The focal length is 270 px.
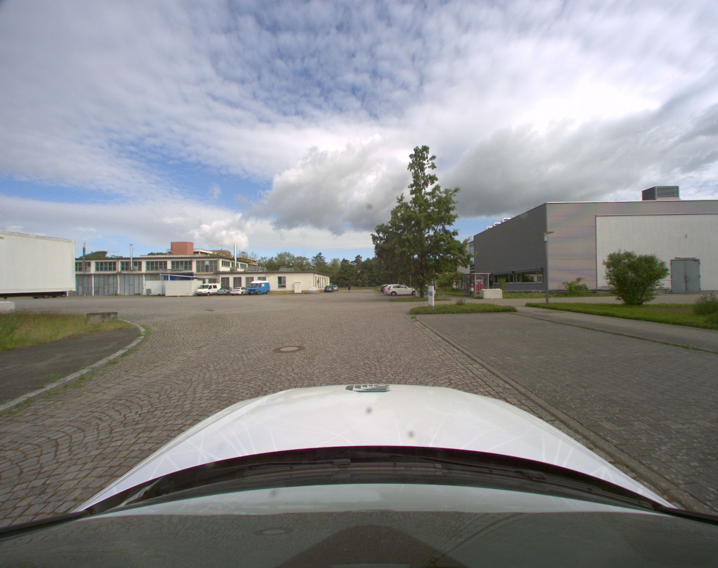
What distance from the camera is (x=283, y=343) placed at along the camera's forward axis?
24.1 feet

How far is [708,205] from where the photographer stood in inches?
977

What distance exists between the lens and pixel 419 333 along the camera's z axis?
26.5ft

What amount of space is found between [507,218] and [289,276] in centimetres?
3793

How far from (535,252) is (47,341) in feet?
108

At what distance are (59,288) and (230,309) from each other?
8.58 m

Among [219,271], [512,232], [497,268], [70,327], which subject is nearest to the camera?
[70,327]

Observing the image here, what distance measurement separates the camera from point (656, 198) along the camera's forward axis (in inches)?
1031

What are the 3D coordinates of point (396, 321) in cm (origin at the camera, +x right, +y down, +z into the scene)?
(130, 155, 1070)

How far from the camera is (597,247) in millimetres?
24856

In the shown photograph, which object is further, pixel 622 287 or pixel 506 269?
pixel 506 269

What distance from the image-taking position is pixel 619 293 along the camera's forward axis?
13660mm

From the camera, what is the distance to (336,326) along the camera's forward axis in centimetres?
1007

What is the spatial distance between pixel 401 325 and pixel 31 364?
9.04m

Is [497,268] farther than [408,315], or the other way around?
[497,268]

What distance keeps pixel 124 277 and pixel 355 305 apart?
188 ft

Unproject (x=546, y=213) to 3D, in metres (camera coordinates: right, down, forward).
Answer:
(17.13, -6.36, 25.20)

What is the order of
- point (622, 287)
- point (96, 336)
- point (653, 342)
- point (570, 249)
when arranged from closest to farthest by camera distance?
1. point (653, 342)
2. point (96, 336)
3. point (622, 287)
4. point (570, 249)

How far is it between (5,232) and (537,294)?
3185cm

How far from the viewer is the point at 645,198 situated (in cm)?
2729

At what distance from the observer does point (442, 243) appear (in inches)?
852

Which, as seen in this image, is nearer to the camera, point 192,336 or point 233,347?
point 233,347

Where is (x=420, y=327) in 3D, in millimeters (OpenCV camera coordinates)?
(1961, 1525, 9259)
